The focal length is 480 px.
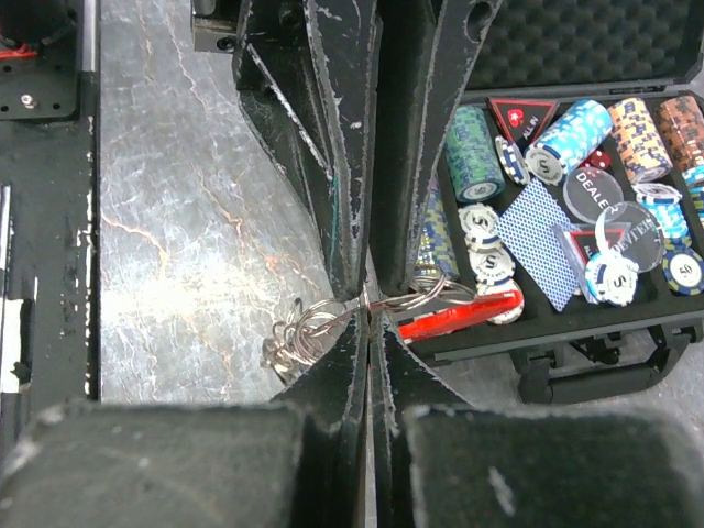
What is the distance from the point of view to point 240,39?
14.6 cm

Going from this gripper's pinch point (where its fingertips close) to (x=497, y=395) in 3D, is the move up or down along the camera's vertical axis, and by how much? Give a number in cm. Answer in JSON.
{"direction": "down", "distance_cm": 9.0}

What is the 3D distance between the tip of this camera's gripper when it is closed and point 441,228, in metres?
0.211

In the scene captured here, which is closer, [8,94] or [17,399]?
[17,399]

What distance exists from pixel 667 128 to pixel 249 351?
1.339 feet

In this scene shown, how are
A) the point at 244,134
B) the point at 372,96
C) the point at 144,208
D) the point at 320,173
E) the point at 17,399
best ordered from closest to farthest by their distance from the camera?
the point at 372,96 → the point at 320,173 → the point at 17,399 → the point at 144,208 → the point at 244,134

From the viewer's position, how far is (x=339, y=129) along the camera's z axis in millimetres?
119

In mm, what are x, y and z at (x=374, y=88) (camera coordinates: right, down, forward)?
(6, -45, 121)

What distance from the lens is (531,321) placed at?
34.2 centimetres

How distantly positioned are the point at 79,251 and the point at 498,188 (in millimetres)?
339

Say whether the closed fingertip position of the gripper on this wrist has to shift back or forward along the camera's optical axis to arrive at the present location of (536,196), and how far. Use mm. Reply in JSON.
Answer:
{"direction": "forward", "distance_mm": 209}

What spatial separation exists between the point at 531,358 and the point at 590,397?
0.254 ft

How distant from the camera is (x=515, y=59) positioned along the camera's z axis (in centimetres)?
41.2

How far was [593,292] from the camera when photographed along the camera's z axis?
35.6 centimetres

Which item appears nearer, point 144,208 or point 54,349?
point 54,349

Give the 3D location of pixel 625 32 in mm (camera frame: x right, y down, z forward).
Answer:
(251, -213, 421)

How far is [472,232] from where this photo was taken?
0.373 metres

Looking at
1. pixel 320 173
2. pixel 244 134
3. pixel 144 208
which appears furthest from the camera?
pixel 244 134

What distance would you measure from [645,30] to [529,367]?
335mm

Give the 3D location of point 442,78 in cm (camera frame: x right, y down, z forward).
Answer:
(2.4, -4.9, 12.4)

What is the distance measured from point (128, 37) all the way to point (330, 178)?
0.421 meters

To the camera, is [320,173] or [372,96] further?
[320,173]

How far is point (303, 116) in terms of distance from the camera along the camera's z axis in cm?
14.2

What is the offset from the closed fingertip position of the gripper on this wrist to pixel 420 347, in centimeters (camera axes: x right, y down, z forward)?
(4.3, 4.1, 18.1)

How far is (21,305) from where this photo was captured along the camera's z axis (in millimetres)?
374

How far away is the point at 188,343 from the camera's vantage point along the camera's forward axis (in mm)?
376

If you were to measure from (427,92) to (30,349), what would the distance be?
371 millimetres
